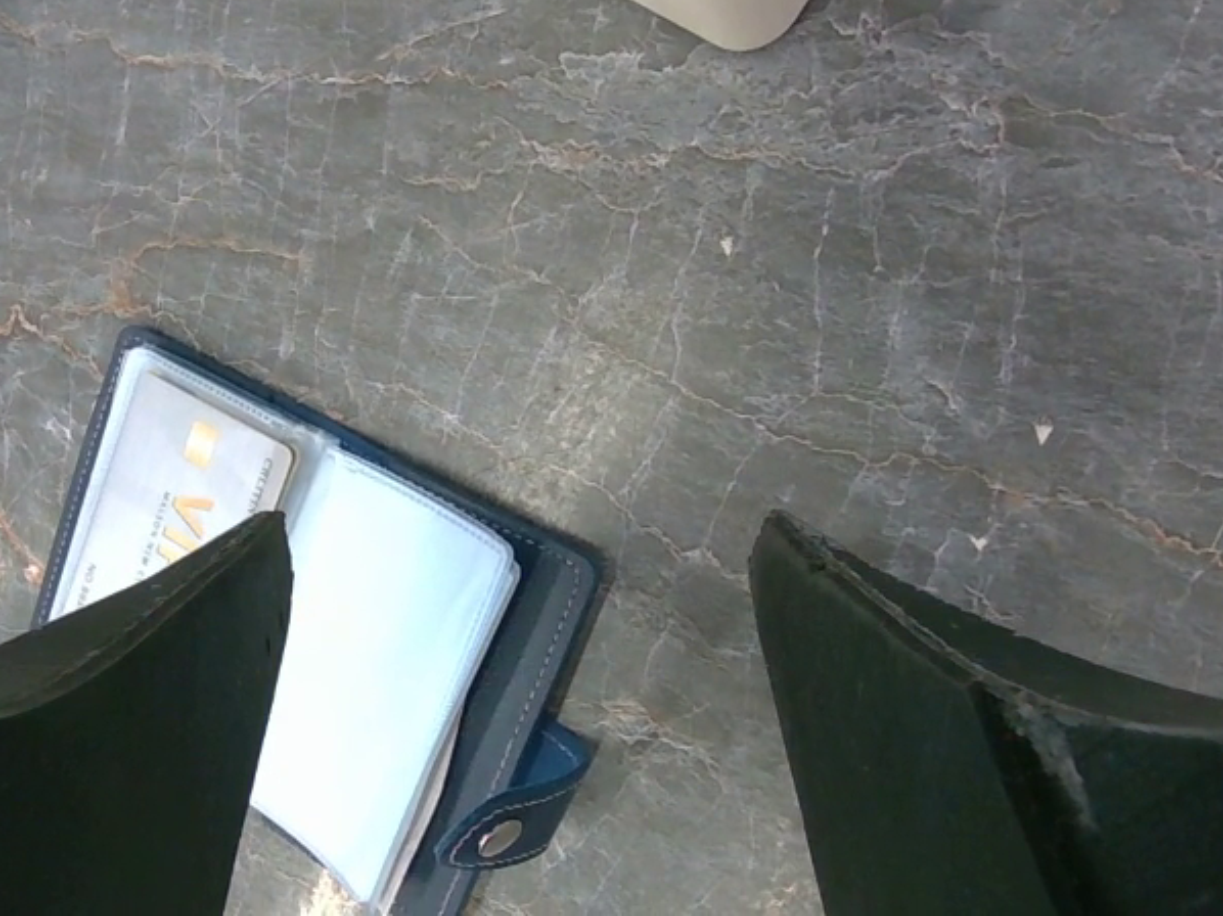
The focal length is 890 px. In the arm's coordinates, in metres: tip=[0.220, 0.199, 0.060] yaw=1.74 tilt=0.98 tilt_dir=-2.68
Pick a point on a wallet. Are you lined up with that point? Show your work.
Wallet: pixel (518, 757)
Going straight down, the gripper lands at: (621, 510)
Offset right in the image ≈ -0.023 m
Offset up in the image ≈ -0.056 m
Image right, in the arm's axes = (cos(yaw), sin(yaw)) = (cos(1.74), sin(1.74)) = (-0.168, 0.986)
Image up, in the arm's axes = (-sin(yaw), cos(yaw)) = (-0.986, -0.168)
Move = offset right × image right + offset up × image up = -0.023 × (-0.168, 0.986) + (-0.056) × (-0.986, -0.168) = (0.059, -0.013) m
Goal = tip + move = (0.220, 0.199) + (0.059, -0.013) = (0.279, 0.186) m
Length of the move = √(0.059² + (-0.013)²) = 0.060 m
Lined up (within 0.02 m)? 0.060 ≥ 0.02, so no
